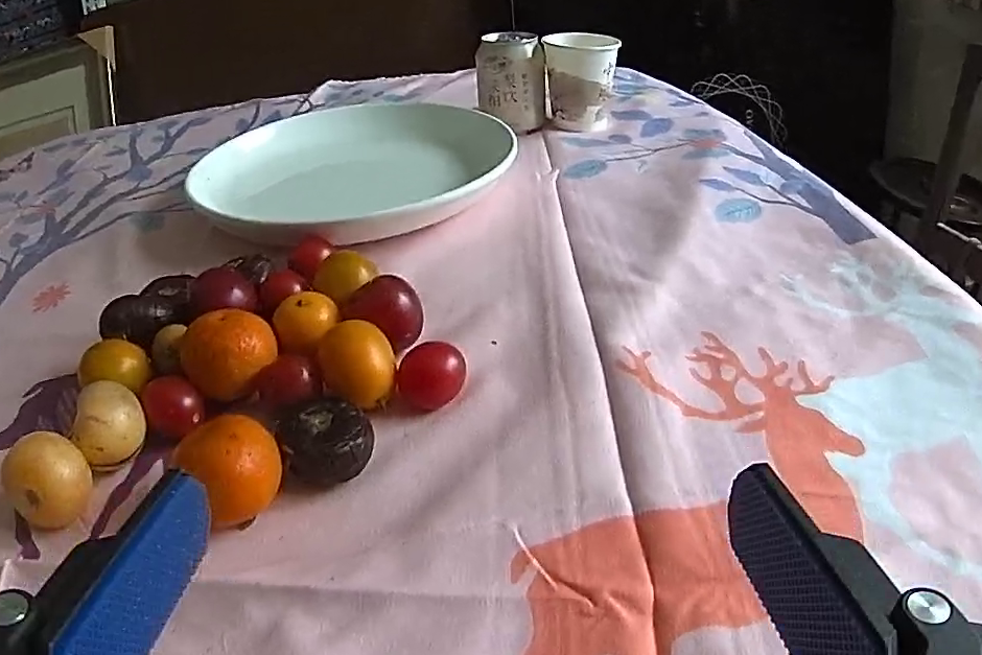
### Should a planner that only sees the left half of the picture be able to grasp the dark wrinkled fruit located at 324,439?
yes

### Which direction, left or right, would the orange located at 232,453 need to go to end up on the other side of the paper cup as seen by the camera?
right

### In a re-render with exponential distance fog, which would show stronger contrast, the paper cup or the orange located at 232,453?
the orange

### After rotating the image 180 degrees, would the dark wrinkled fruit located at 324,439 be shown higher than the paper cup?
yes

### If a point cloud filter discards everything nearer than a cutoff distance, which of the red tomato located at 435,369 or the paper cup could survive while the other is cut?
the paper cup

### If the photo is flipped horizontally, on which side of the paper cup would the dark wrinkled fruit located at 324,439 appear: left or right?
right

